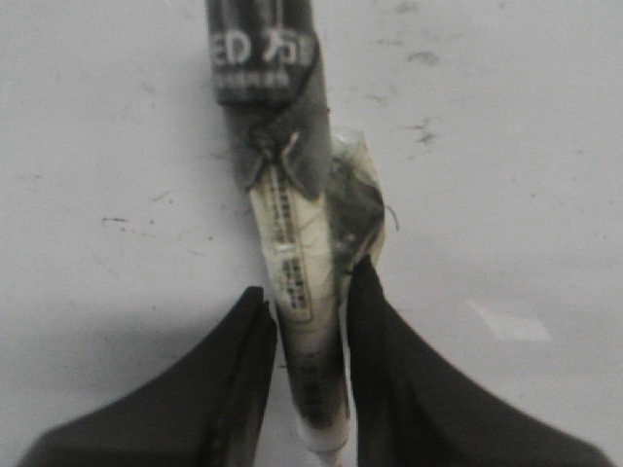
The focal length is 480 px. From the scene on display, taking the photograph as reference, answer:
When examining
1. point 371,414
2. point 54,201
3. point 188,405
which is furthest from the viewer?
point 54,201

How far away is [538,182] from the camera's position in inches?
4.64

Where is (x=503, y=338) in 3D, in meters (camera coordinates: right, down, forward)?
(0.054, 0.036, 0.136)

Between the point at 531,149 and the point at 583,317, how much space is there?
0.165 feet

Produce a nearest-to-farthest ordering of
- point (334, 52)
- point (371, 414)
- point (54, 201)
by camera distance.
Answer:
point (371, 414) < point (334, 52) < point (54, 201)

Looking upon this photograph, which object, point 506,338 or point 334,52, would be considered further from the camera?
point 506,338

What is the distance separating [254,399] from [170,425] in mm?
35

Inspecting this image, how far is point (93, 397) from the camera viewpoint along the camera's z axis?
0.527ft

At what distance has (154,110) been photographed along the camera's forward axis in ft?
0.399

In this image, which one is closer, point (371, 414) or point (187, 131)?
point (371, 414)

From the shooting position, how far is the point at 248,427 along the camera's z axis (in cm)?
8.6

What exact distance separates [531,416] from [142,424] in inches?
2.08

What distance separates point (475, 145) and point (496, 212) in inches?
0.74

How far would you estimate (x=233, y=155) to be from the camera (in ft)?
0.403

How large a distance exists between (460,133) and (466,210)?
0.79 inches

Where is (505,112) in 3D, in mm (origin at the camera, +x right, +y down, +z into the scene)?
(45, -23, 113)

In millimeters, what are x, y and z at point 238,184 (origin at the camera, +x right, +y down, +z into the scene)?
(-19, -7, 126)

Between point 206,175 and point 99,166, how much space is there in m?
0.029

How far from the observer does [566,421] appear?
0.470ft

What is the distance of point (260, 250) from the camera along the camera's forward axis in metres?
0.132

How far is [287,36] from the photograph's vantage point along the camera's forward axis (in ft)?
0.302

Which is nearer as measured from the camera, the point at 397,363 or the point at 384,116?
the point at 397,363

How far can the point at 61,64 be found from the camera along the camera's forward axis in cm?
12.0
